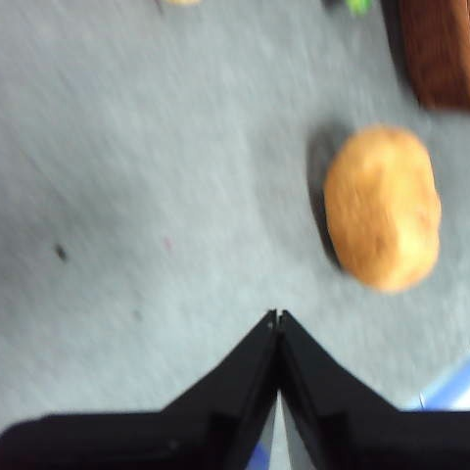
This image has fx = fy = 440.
[request] Do you agree or disagree: the gripper isn't to the right of the tan potato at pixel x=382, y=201 in the wrist camera image.
[reply] Agree.
[request] From the wrist camera's view, if the gripper slides left, is it moving away from or toward the tan potato?
[reply] Away from.
